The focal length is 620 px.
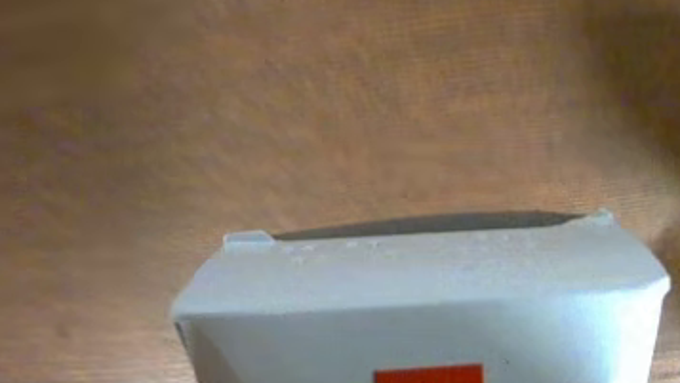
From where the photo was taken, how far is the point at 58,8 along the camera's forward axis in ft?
0.636

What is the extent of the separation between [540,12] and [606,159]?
0.048 metres

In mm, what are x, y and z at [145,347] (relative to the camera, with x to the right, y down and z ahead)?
(-65, 53, 221)

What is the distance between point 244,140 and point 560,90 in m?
0.096

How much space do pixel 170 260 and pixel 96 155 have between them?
39mm

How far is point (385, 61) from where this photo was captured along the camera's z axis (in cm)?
18.1

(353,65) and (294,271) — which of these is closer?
(294,271)

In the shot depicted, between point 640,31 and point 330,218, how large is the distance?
108 millimetres

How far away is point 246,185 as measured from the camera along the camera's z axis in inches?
7.83

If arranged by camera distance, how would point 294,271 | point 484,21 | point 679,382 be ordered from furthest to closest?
1. point 679,382
2. point 484,21
3. point 294,271

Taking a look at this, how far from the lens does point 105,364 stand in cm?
22.6

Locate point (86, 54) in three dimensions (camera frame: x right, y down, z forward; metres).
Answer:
(-0.073, -0.040, 0.196)

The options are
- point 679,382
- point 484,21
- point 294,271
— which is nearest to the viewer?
point 294,271

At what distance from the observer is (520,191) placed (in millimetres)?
186

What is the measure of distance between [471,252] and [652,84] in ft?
0.429

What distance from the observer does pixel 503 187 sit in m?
0.186

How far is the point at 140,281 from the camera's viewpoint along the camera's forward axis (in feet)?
0.702

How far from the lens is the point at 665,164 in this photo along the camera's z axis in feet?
0.578

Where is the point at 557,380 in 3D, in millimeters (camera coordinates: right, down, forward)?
(23, 20, 63)

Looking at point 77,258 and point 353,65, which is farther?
point 77,258

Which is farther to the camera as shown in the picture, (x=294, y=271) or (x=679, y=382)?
(x=679, y=382)

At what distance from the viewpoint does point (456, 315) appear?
6.2 cm

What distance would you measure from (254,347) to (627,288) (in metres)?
0.039
